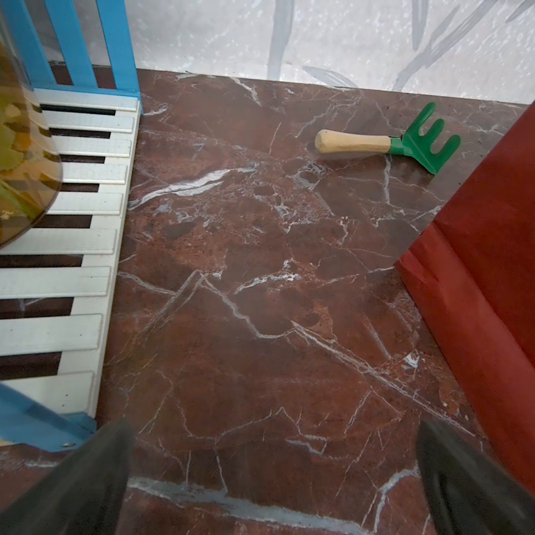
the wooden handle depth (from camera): 309 mm
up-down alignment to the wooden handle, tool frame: up by 55 mm
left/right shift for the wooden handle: right by 62 mm
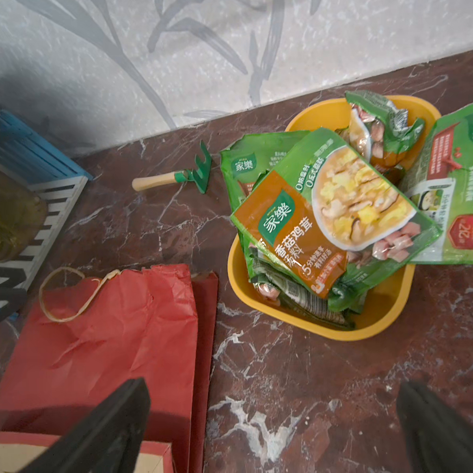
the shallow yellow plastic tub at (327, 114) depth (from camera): 324 mm
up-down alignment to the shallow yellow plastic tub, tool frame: up by 70 mm
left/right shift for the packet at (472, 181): right by 141 mm
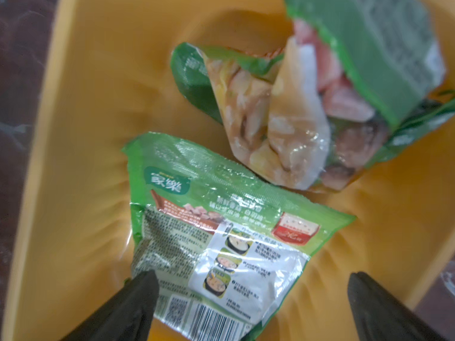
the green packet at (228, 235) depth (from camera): 127 mm
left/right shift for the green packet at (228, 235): left by 15 mm
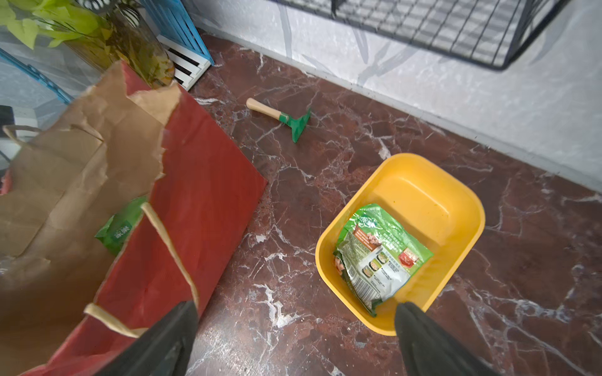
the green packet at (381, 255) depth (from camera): 355 mm
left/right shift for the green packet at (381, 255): right by 145 mm
